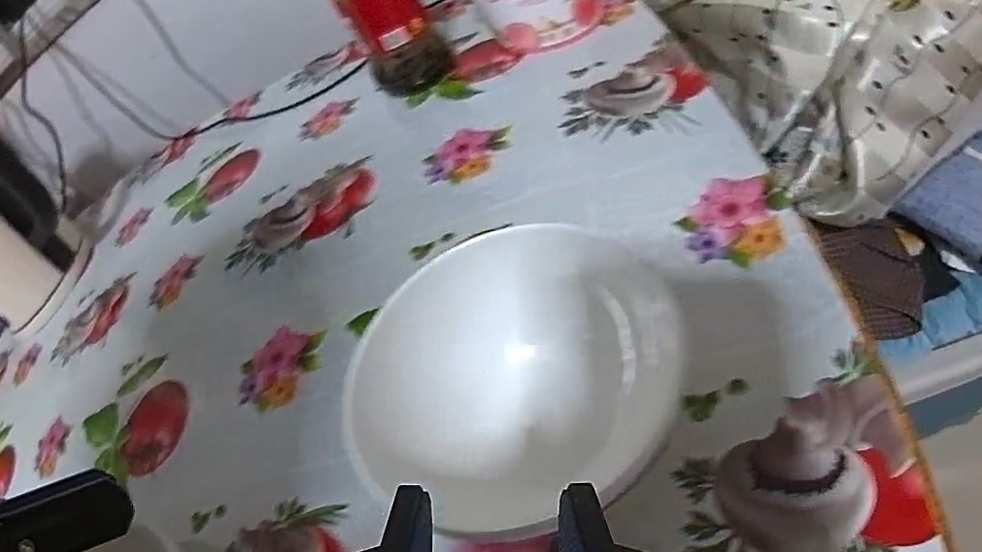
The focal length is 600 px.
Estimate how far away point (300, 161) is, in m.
0.435
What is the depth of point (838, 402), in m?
0.187
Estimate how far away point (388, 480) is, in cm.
17.9
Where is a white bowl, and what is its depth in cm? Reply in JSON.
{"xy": [524, 368], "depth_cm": 21.4}
